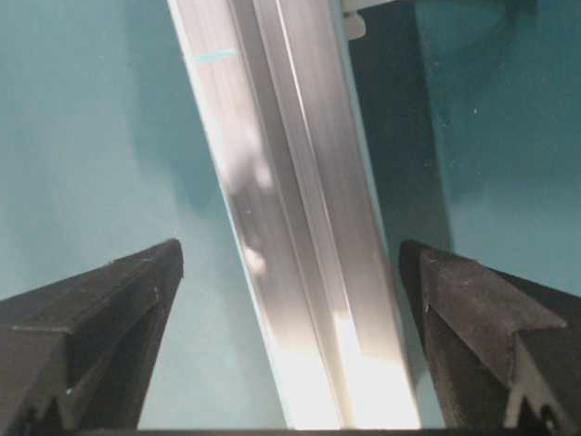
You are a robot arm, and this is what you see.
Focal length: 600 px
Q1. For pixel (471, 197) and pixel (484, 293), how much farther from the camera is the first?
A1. Roughly 2.3 inches

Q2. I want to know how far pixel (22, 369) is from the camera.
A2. Roughly 3.1 inches

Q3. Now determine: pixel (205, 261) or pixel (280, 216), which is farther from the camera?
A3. Pixel (205, 261)

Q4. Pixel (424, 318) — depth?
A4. Roughly 5.4 inches

